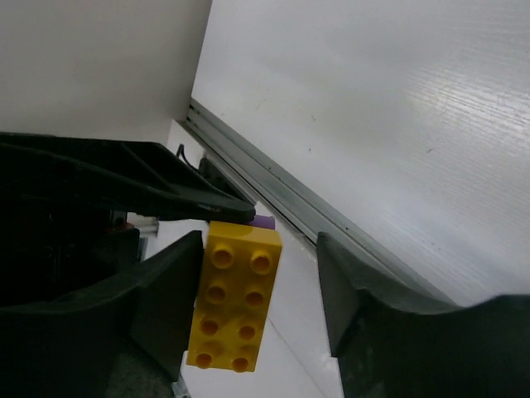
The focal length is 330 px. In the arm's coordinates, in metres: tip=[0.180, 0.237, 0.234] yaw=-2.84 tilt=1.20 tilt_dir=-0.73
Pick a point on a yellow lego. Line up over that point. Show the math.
Yellow lego: pixel (237, 306)
Where the gripper would land: (264, 238)
Error right in the image ≈ 0.004 m
Error up in the image ≈ -0.027 m
Image right, in the arm's axes = (cos(yaw), sin(yaw)) = (cos(-2.84), sin(-2.84)) = (-0.955, -0.297)
Image up, in the arm's axes = (-sin(yaw), cos(yaw)) = (0.297, -0.955)
Move = error right × image right + error up × image up = 0.004 × (-0.955, -0.297) + (-0.027) × (0.297, -0.955) = (-0.012, 0.025) m
Target = tip + move = (0.180, 0.237) + (-0.012, 0.025) = (0.168, 0.262) m
Distance to move = √((-0.012)² + 0.025²) = 0.028 m
Lined up before the move (within 0.02 m)? 0.028 ≥ 0.02, so no
